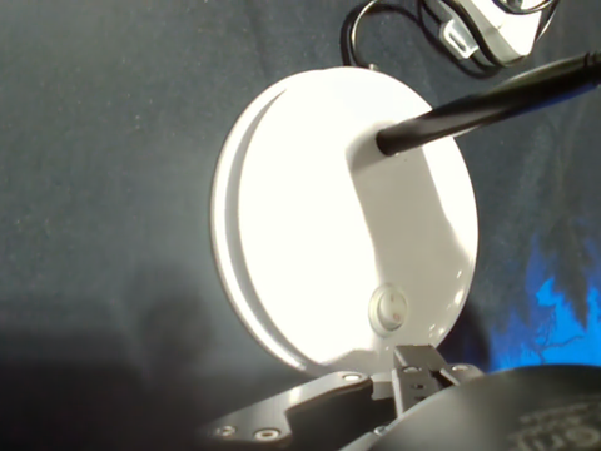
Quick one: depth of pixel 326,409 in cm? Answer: About 12.6 cm.
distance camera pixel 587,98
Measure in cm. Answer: About 41.5 cm.
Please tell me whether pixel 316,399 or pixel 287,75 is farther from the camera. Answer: Pixel 287,75.
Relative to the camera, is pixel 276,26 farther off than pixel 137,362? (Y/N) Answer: Y.
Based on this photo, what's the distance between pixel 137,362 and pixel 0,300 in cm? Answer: About 5.1 cm.
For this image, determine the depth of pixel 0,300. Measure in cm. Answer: About 18.7 cm.
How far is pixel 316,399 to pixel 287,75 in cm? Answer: About 17.3 cm.
